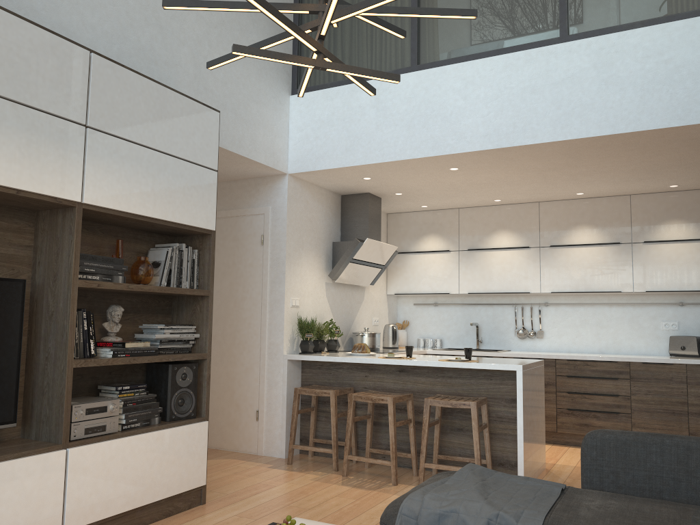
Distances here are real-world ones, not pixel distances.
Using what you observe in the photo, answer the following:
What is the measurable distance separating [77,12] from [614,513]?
3.64 metres

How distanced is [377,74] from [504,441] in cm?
316

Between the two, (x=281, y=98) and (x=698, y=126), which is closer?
(x=698, y=126)

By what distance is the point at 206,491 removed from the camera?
374cm

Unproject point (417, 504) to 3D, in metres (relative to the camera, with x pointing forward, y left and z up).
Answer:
(2.42, -0.27, -0.97)

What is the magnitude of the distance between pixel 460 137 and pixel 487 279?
7.56 ft

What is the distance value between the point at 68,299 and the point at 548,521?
2.35 metres

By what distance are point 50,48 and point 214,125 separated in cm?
117

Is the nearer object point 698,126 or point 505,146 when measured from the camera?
point 698,126

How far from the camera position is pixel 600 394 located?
18.3ft

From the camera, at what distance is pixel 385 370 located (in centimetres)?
489

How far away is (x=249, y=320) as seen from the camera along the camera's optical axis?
17.4 ft

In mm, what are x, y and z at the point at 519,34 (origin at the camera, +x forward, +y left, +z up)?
(4457, -1244, 1676)

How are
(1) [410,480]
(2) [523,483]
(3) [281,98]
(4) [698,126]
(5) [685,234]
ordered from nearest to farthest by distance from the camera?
(2) [523,483]
(4) [698,126]
(1) [410,480]
(3) [281,98]
(5) [685,234]

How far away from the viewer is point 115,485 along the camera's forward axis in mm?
3114

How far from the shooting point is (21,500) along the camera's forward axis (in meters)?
2.67

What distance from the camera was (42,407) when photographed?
2.96 m

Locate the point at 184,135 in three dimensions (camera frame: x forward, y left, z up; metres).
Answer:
(3.65, 0.99, 0.76)

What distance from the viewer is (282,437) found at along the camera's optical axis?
5028mm

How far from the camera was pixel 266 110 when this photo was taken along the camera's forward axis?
501 cm

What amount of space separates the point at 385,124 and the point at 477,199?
5.84 ft

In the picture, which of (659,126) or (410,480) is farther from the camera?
(410,480)

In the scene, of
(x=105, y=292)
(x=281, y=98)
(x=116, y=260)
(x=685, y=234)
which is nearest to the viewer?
(x=116, y=260)
